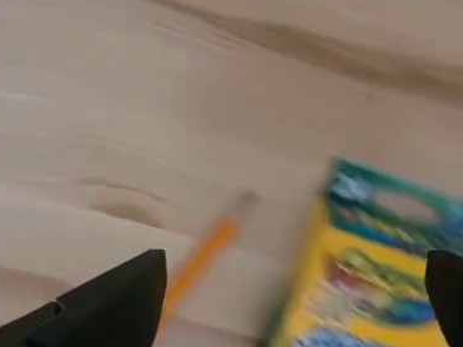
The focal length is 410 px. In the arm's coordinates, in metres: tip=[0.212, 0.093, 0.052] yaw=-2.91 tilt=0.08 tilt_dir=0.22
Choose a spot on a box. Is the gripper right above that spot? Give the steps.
Box: pixel (367, 306)
Going straight down, the gripper lands at: (299, 190)
Gap right in the picture ≈ 0.027 m
Gap up in the picture ≈ -0.037 m
Picture right, in the arm's axes = (cos(yaw), sin(yaw)) = (cos(-2.91), sin(-2.91)) = (-0.973, -0.230)
Picture up, in the arm's axes = (-sin(yaw), cos(yaw)) = (0.230, -0.973)
Move = gap right * picture right + gap up * picture up = 0.027 * (-0.973, -0.230) + (-0.037) * (0.230, -0.973) = (-0.035, 0.030) m
Target = tip + move = (0.212, 0.093) + (-0.035, 0.030) = (0.177, 0.123) m
Length of the move = sqrt((-0.035)^2 + 0.030^2) = 0.046 m
Lined up (within 0.02 m)? 0.046 >= 0.02, so no
